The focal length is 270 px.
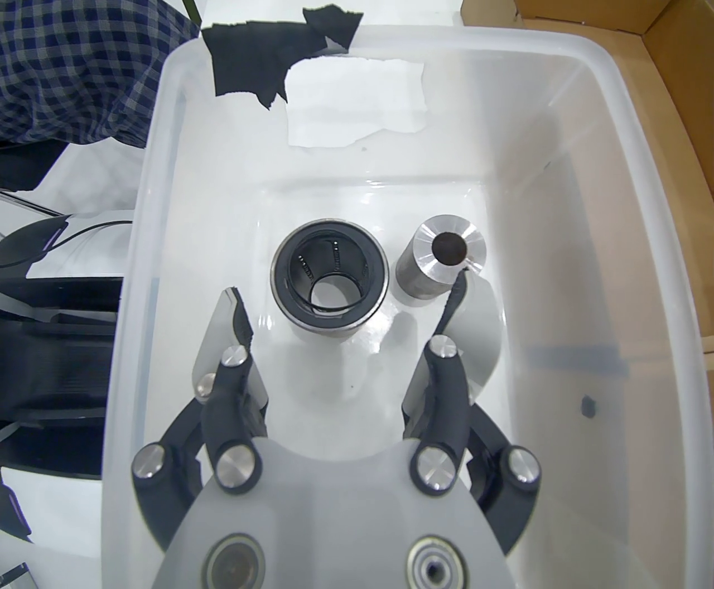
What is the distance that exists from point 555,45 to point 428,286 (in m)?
0.12

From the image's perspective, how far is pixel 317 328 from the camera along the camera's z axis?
110mm

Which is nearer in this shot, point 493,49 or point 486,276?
point 493,49

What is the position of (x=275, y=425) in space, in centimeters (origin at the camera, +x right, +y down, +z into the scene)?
(-4.4, 8.9, 16.6)

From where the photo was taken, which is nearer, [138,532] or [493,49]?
[138,532]

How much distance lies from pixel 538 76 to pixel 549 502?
22.0 centimetres

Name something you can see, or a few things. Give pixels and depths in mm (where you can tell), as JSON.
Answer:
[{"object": "silver cylinder", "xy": [440, 259], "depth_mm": 137}, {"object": "black-lined bearing", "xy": [329, 276]}, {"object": "clear bin", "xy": [619, 184]}]

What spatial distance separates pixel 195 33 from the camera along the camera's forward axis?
1.015 feet

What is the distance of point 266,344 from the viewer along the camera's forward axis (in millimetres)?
177

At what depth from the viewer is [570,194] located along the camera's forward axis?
0.12 meters

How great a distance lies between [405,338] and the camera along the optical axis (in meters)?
0.18

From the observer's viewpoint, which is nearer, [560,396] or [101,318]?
[560,396]

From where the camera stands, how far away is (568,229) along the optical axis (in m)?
0.12

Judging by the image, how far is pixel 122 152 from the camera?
88.1 cm

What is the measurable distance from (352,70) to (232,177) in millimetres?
107

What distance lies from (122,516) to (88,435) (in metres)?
0.56

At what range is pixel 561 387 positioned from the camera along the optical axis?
129 mm

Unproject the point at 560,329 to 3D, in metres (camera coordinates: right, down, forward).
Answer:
(0.111, 0.023, 0.131)
